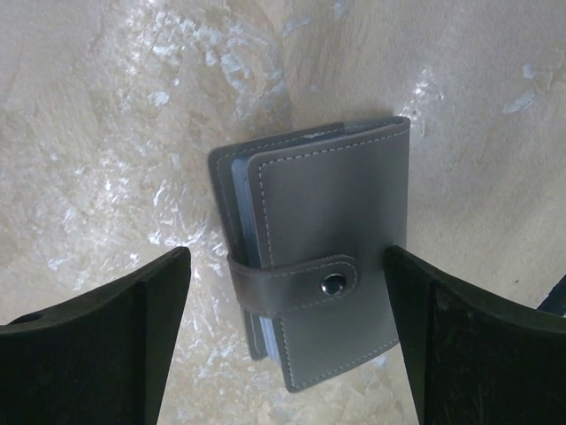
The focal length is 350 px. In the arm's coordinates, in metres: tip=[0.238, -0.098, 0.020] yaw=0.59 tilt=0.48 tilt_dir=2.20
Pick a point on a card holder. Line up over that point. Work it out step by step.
Card holder: pixel (311, 201)
Going straight down, the gripper lands at: (286, 254)
Error right in the picture ≈ 0.009 m
Error up in the picture ≈ 0.030 m
Picture right, in the arm's axes = (cos(yaw), sin(yaw)) = (cos(0.59), sin(0.59)) = (0.831, 0.556)
Picture up, in the arm's axes = (-sin(yaw), cos(yaw)) = (-0.556, 0.831)
Move = error right × picture right + error up × picture up = 0.009 × (0.831, 0.556) + 0.030 × (-0.556, 0.831) = (-0.009, 0.030) m
Goal = tip + move = (0.238, -0.098) + (-0.009, 0.030) = (0.229, -0.068) m
Distance to move = √((-0.009)² + 0.030²) = 0.031 m
Lined up before the move (within 0.02 m)? 0.031 ≥ 0.02, so no
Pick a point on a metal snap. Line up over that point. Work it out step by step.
Metal snap: pixel (332, 285)
Going straight down, the gripper lands at: (286, 254)
Error right in the picture ≈ 0.019 m
Error up in the picture ≈ -0.004 m
Picture right, in the arm's axes = (cos(yaw), sin(yaw)) = (cos(0.59), sin(0.59)) = (0.831, 0.556)
Picture up, in the arm's axes = (-sin(yaw), cos(yaw)) = (-0.556, 0.831)
Move = error right × picture right + error up × picture up = 0.019 × (0.831, 0.556) + (-0.004) × (-0.556, 0.831) = (0.018, 0.007) m
Goal = tip + move = (0.238, -0.098) + (0.018, 0.007) = (0.256, -0.091) m
Distance to move = √(0.018² + 0.007²) = 0.019 m
Lined up before the move (within 0.02 m)? 0.019 < 0.02, so yes
